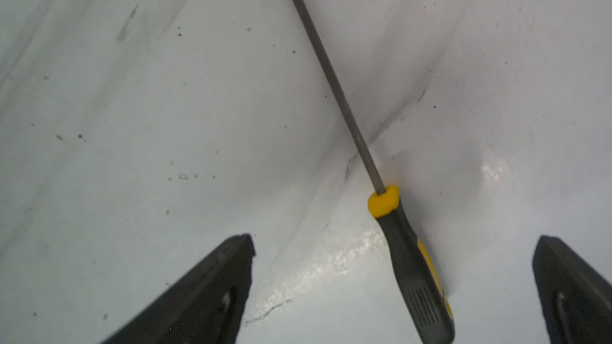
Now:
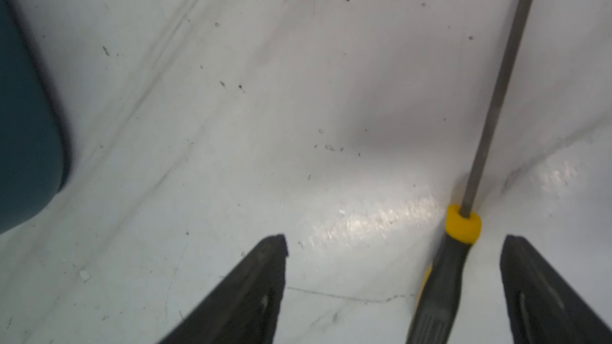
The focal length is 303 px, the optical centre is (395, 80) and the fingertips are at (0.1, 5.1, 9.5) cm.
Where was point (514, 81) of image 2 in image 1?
[336, 81]
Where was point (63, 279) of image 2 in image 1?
out of view
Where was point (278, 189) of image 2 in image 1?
[137, 233]
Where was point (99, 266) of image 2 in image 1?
out of view
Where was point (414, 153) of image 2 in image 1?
[267, 162]
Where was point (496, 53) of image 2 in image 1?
[317, 61]
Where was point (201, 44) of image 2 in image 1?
[30, 100]
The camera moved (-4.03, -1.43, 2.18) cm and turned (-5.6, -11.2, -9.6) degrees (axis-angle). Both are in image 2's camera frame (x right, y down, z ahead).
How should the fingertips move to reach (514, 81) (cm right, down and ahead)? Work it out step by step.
In image 1: (336, 81)
Lens distortion: small
Without the rotation = (336, 81) rotated by (5.6, 11.2, 9.6) degrees = (399, 47)
Disparity in x = 399 − 514 = -115 px
Pixels from centre = 399 − 395 = 4 px
Depth = (focal length × move right − pixels from centre × move ahead) / disparity = (303 × (-4.03) − 4 × 2.18) / (-115) = (-1221.09 − 8.72) / (-115) = -1229.81 / (-115) = 10.7 cm
Right of the camera = (x − centre x) × depth / focal length = (514 − 395) × 10.7 / 303 = 4.2 cm
Down from the camera = (y − centre y) × depth / focal length = (81 − 80) × 10.7 / 303 = 0.0 cm
Offset = (right, down, depth) − fingertips = (4.2, 0.0, 10.7) − (0.1, 5.1, 9.5) = (4.1, -5.1, 1.2) cm
Between the fingers? no
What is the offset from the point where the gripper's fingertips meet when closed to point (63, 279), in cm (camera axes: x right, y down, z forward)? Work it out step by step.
In image 1: out of view, so can't triangulate
Depth ≈ 17.6 cm
Right of the camera ≈ -19.3 cm
Down from the camera ≈ 10.8 cm
Offset = (right, down, depth) − fingertips = (-19.3, 10.8, 17.6) − (0.1, 5.1, 9.5) = (-19.4, 5.7, 8.1) cm
Between the fingers? no
